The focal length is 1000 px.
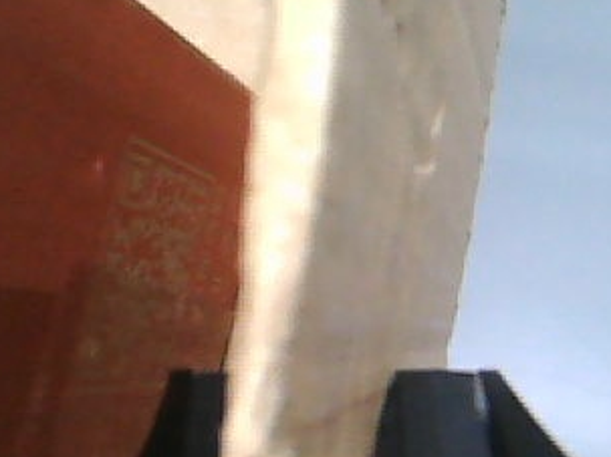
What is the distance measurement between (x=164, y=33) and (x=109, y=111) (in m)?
0.027

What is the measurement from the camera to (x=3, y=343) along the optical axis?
0.181 metres

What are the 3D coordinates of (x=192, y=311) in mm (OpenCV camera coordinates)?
(-30, 22, 266)

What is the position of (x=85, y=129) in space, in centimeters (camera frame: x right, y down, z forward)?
(-4.2, -1.9, 19.4)

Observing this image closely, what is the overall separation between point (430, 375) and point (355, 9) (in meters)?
0.042

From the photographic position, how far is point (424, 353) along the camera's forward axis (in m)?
0.160

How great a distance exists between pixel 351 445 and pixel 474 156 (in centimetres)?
10.9

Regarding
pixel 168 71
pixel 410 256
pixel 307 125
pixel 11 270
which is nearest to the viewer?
pixel 307 125

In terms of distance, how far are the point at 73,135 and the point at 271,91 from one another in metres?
0.107

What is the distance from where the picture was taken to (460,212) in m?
0.189

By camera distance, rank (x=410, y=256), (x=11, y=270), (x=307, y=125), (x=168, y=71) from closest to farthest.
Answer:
(x=307, y=125)
(x=410, y=256)
(x=11, y=270)
(x=168, y=71)

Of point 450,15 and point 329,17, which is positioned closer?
point 329,17

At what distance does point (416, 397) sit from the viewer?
107mm

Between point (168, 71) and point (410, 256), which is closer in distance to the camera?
point (410, 256)

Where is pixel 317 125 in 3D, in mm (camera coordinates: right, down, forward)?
(1, -9, 90)

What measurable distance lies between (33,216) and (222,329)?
11.7cm

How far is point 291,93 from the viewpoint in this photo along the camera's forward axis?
0.296 ft

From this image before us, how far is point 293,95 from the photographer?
0.090 meters

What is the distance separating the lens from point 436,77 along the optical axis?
0.142m

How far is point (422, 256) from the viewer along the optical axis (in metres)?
0.154

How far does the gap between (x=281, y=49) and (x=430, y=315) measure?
0.282 ft

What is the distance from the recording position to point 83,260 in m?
0.203

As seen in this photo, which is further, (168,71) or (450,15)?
(168,71)
